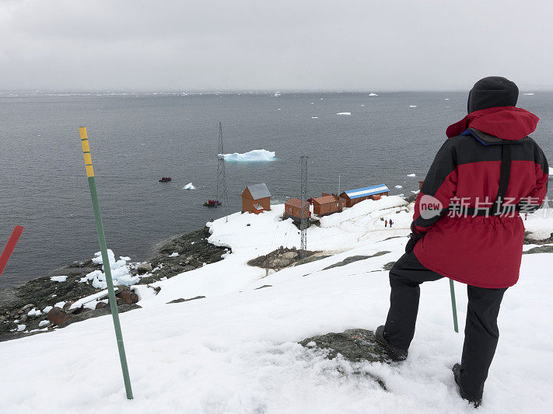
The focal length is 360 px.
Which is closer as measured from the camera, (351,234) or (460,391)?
(460,391)

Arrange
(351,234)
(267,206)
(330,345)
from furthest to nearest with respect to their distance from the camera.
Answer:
(267,206), (351,234), (330,345)

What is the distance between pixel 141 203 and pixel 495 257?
4320cm

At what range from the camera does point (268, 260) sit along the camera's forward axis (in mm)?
24680

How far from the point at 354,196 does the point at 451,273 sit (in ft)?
117

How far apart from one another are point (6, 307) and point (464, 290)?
85.5 feet

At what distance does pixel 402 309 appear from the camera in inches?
132

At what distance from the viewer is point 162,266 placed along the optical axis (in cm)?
2709

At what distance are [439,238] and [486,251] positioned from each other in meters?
0.34

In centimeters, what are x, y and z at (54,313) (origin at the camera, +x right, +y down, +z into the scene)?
(-1118, 537, 1807)

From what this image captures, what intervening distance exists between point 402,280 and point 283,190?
4328 centimetres

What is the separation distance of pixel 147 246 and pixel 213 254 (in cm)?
700

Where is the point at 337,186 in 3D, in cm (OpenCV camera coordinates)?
(828, -283, 4787)

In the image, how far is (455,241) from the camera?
2.74 m

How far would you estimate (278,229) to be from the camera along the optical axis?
3216cm

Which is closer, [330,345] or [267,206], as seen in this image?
[330,345]

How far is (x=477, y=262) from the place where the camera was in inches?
105

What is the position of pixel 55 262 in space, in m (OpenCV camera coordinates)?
(-17.71, 4.43, 28.73)

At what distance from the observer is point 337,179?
168 feet

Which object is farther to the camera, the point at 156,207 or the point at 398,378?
the point at 156,207

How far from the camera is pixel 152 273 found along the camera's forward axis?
84.8 feet

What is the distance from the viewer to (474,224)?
268 cm

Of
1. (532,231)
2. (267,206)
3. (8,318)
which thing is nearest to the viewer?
(8,318)
